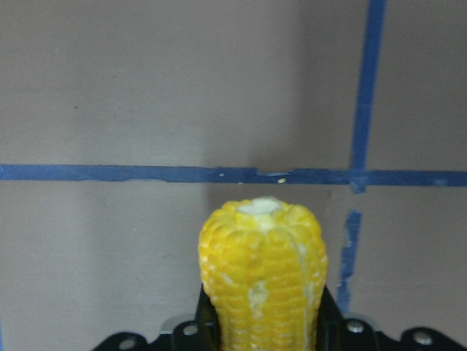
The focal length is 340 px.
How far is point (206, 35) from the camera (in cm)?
20.7
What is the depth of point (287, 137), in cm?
21.9
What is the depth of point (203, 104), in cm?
21.5
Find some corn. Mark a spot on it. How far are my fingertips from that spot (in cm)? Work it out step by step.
Where the fingertips would meet: pixel (261, 298), depth ≈ 16.0 cm
Corn: pixel (263, 259), depth ≈ 11.9 cm
Forward = object depth - fingertip depth = 11.9 - 16.0 = -4.1 cm
Right of the fingertips ≈ -0.2 cm
Down from the fingertips ≈ -2.9 cm
Straight-line distance = √(forward² + right² + down²) = √((-4.1)² + (-0.2)² + (-2.9)²) = 5.0 cm
